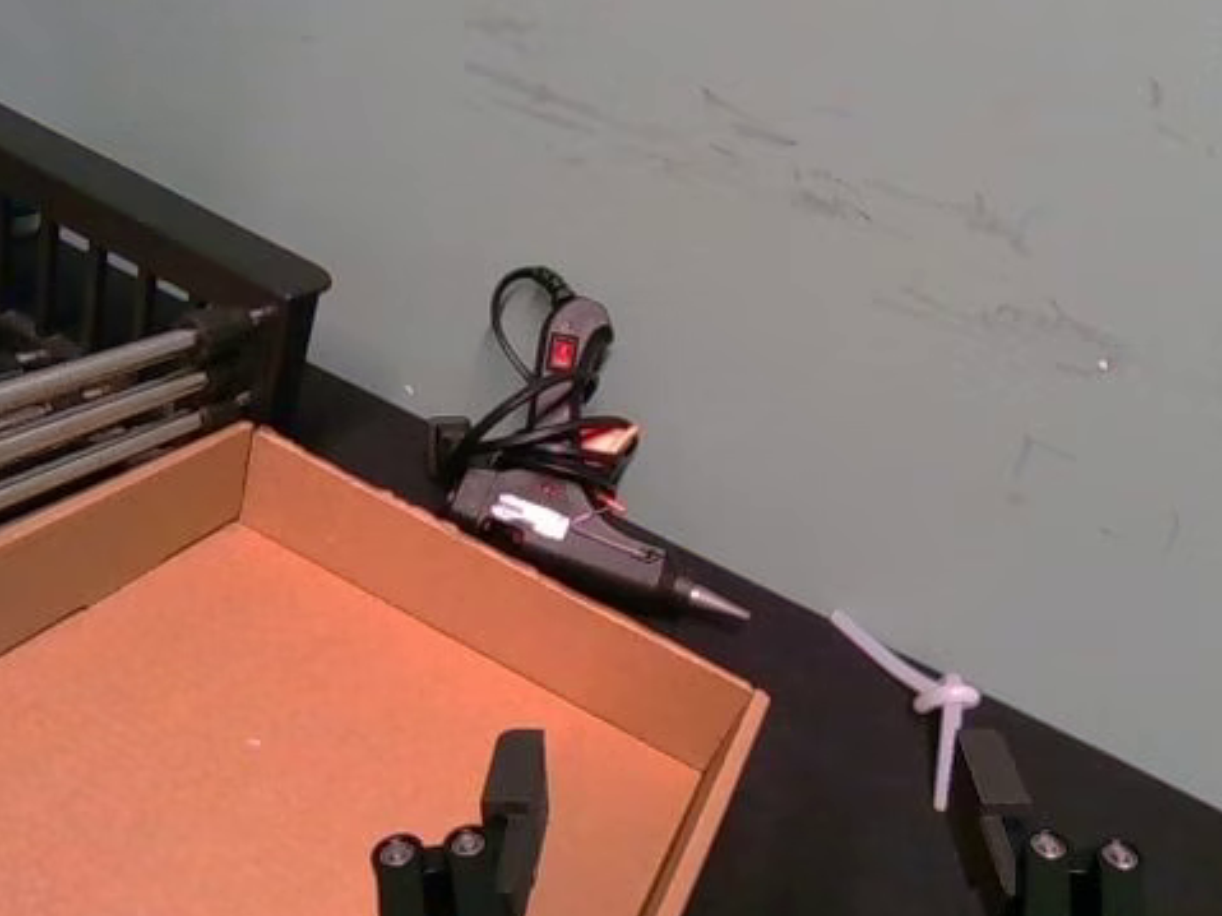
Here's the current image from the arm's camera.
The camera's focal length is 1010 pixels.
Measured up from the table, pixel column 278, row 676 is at 0.0 cm.
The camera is 23.8 cm above the table.
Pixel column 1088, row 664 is 3.6 cm above the table.
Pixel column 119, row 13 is 11.5 cm above the table.
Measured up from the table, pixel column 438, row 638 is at 0.0 cm.
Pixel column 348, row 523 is 2.4 cm above the table.
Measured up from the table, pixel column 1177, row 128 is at 23.2 cm.
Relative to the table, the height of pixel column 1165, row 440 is 13.4 cm.
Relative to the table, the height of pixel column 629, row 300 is 9.6 cm.
